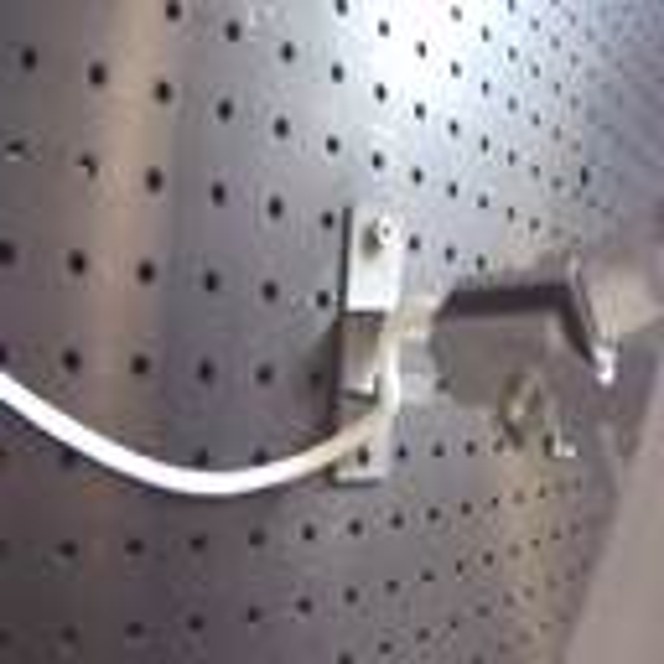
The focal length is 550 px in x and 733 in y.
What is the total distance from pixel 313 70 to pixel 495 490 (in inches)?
7.54

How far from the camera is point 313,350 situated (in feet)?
0.715

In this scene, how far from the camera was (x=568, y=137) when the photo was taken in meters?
0.327

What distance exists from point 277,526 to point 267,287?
2.80 inches

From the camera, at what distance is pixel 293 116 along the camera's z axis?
208 millimetres

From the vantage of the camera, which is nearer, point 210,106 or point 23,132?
point 23,132

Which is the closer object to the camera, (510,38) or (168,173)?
(168,173)

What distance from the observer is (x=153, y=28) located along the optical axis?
17.4cm

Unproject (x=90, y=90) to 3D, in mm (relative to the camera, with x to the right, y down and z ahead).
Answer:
(-82, -61, 162)

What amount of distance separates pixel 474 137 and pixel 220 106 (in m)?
0.138

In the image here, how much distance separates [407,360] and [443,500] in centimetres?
6.0

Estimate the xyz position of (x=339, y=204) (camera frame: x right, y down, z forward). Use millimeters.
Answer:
(1, -41, 223)

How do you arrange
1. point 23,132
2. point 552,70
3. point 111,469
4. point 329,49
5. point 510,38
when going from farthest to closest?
point 552,70 > point 510,38 > point 329,49 > point 111,469 > point 23,132

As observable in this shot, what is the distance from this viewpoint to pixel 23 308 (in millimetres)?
153

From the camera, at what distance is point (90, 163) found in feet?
0.551

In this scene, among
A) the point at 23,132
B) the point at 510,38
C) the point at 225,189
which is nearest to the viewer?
the point at 23,132

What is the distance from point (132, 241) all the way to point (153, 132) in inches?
1.16

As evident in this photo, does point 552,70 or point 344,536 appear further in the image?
point 552,70

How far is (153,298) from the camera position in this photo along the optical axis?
179 millimetres

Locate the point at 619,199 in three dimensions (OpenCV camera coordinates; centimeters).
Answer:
(21.6, -7.8, 37.4)

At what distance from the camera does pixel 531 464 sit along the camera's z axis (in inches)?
12.20

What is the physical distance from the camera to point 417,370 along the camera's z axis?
0.251m

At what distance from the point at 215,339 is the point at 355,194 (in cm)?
7.7
